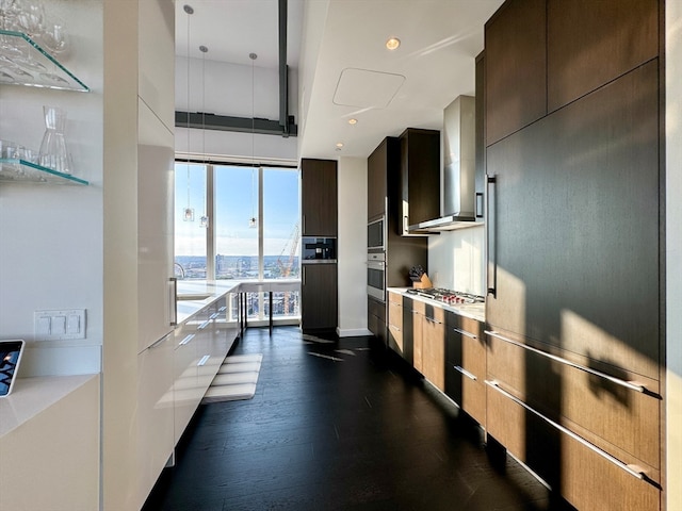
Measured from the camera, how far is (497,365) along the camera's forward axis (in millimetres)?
1898

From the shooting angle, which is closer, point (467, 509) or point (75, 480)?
point (75, 480)

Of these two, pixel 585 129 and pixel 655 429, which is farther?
pixel 585 129

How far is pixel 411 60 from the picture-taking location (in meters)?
2.30

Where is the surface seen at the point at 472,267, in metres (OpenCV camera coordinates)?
(1.37, 0.13, 3.16)

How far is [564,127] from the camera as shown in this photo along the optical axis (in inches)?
57.4

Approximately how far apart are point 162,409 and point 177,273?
3.88 m

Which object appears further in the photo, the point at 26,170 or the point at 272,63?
the point at 272,63

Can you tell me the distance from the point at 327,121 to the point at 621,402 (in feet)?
11.0

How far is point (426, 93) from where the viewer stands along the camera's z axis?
2812mm

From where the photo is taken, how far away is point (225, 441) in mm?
2115

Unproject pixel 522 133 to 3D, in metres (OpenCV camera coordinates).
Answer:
(1.03, -0.69, 1.72)

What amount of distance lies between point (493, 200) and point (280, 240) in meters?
4.20

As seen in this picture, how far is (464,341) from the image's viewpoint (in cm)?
229

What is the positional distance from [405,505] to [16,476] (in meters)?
1.58

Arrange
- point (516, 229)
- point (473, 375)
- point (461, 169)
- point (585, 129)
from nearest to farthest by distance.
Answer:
point (585, 129)
point (516, 229)
point (473, 375)
point (461, 169)

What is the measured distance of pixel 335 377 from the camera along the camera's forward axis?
10.5 feet

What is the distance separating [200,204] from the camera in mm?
5207

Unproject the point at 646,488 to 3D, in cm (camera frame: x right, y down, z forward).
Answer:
(111, 85, 111)

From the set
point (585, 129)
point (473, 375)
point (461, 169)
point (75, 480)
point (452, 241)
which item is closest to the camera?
point (75, 480)

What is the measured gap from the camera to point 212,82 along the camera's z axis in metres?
4.86

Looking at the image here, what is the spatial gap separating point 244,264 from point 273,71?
10.9 feet

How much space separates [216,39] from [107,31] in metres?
3.98
